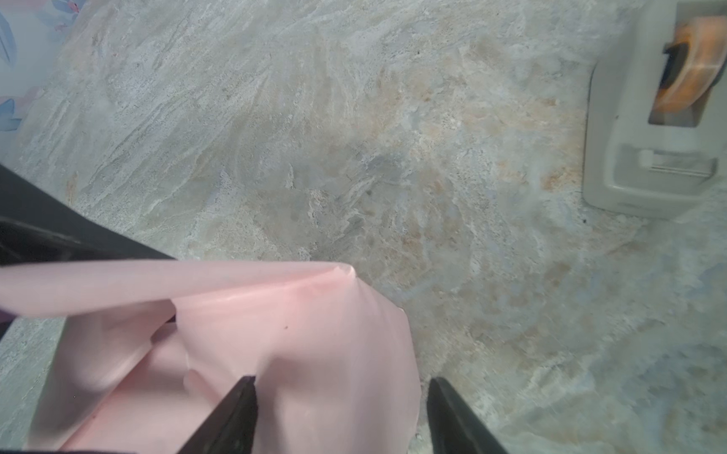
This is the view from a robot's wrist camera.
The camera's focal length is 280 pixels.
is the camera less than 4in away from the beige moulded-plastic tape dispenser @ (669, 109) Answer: no
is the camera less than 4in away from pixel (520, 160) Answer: no
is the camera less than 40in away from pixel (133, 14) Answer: yes
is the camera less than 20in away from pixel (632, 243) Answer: yes
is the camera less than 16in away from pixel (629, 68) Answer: yes
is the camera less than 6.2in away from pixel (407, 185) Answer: no
